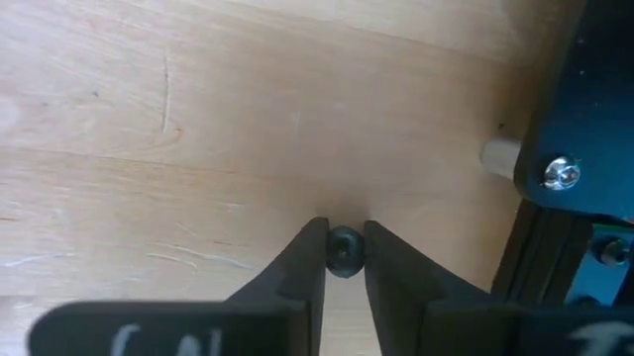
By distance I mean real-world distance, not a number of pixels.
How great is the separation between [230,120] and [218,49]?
1.8 centimetres

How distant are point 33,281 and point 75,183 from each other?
36 mm

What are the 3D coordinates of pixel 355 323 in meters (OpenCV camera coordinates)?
(0.013, 0.049, 0.108)

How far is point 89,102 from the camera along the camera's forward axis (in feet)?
0.265

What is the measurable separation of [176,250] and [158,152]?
3.0 cm

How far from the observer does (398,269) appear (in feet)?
0.233

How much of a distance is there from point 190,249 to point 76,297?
0.132 ft

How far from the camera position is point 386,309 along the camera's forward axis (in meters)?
0.077

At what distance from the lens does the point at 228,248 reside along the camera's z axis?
0.317 feet

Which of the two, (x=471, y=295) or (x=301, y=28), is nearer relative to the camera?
(x=471, y=295)

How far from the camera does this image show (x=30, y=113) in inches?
3.14

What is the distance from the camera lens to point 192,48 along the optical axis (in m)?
0.080

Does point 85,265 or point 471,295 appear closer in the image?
point 471,295

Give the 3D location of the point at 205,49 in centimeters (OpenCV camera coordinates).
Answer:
(-2.8, -3.2, 8.1)

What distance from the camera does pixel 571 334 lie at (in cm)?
3.8

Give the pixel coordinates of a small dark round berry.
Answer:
(345,250)

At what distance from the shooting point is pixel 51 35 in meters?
0.076
